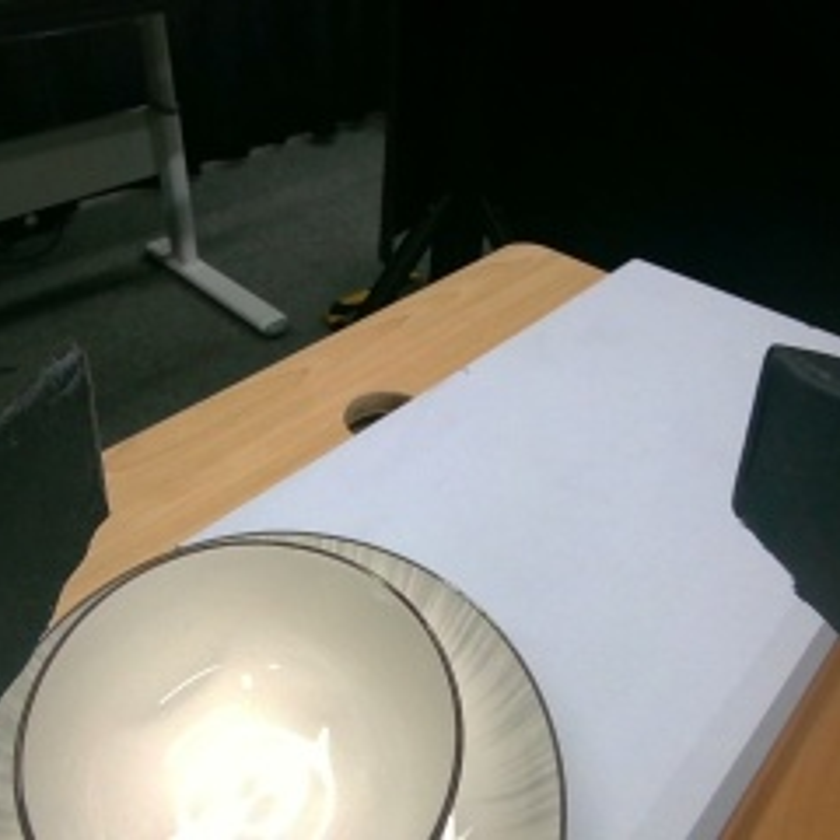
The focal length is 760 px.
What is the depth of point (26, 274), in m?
1.922
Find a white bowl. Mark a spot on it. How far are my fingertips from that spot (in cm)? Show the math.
Where the fingertips would meet: at (401, 387), depth ~ 10.8 cm
White bowl: at (292, 757), depth ~ 24.8 cm
Forward = object depth - fingertip depth = 24.8 - 10.8 = 14.0 cm
Right of the fingertips ~ -3.0 cm
Down from the fingertips ~ 11.5 cm
Distance = sqrt(forward**2 + right**2 + down**2) = sqrt(14.0**2 + (-3.0)**2 + 11.5**2) = 18.4 cm
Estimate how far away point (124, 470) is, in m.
0.407
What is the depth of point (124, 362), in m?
1.636
